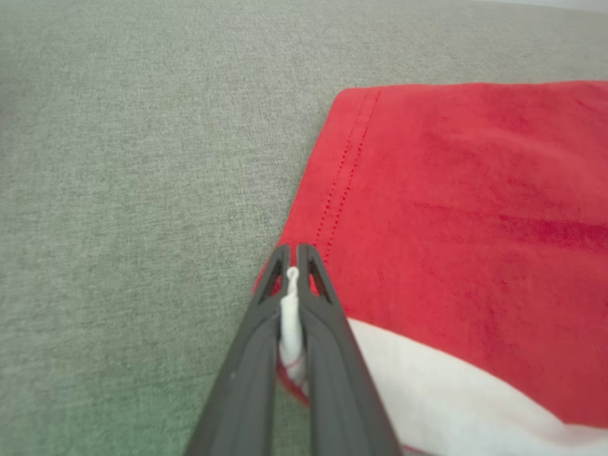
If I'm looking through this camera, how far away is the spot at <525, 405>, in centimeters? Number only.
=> 9.1
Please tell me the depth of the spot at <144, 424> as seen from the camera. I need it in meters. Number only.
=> 0.084
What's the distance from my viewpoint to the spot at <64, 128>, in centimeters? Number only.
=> 12.8
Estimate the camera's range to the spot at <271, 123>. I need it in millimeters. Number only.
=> 142
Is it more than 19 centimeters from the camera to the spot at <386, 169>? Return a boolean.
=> False
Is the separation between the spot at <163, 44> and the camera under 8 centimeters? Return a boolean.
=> False
